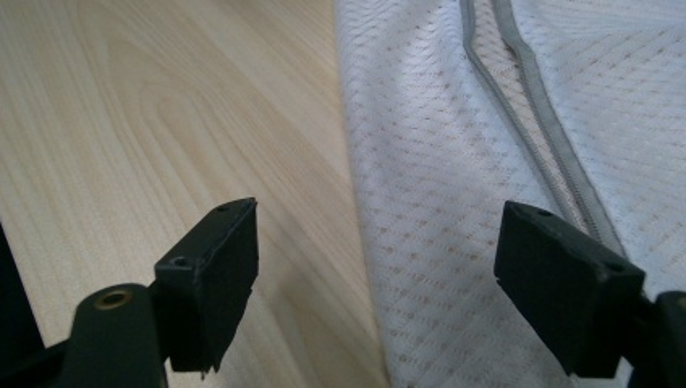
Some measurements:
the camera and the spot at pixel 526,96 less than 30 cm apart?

Yes

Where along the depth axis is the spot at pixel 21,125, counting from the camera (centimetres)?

14.9 cm

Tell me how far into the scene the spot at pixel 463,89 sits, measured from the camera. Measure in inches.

5.6 in

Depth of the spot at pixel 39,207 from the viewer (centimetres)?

13.0 cm

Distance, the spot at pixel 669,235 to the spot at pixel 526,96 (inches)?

2.6 in

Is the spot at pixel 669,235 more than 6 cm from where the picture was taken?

Yes

